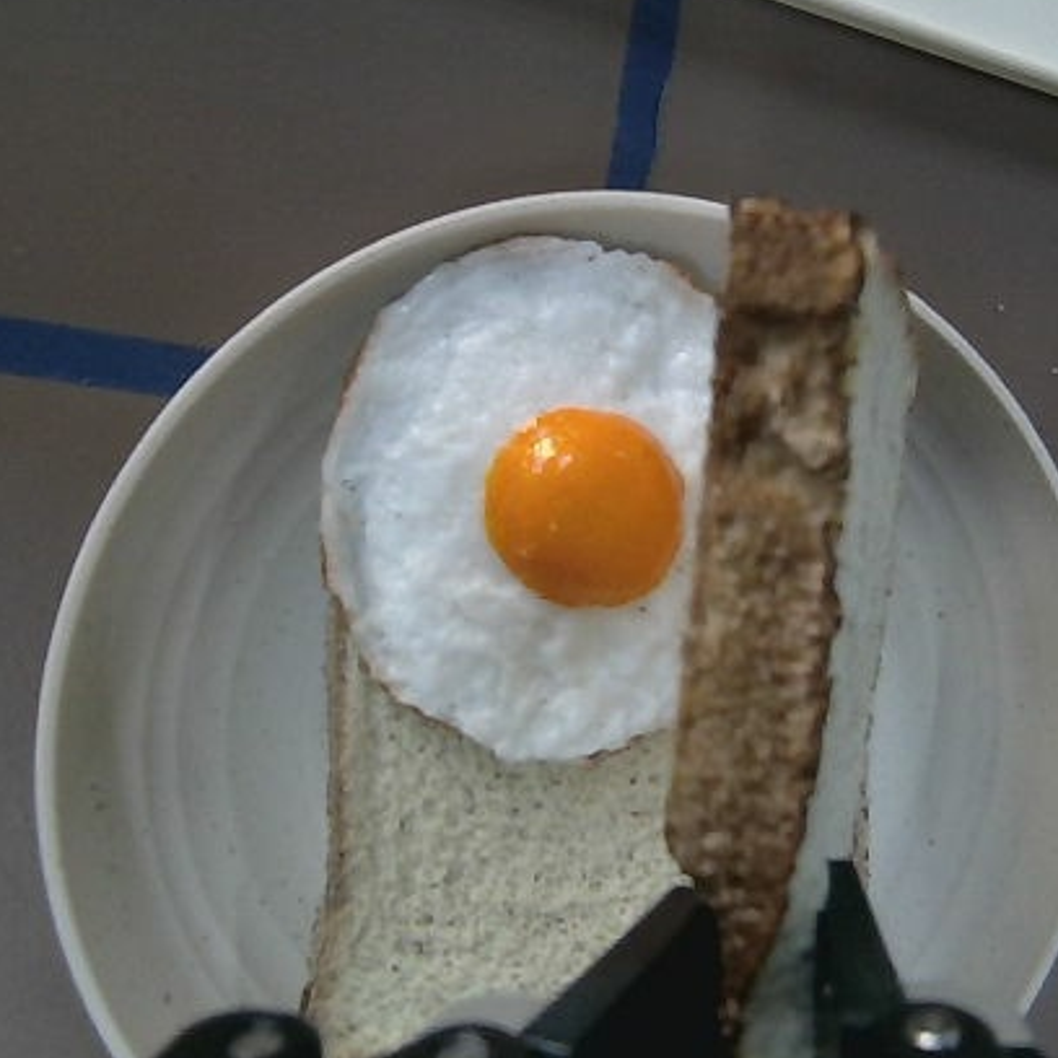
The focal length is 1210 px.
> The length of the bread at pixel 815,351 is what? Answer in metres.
0.093m
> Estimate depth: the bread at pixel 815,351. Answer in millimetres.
128mm
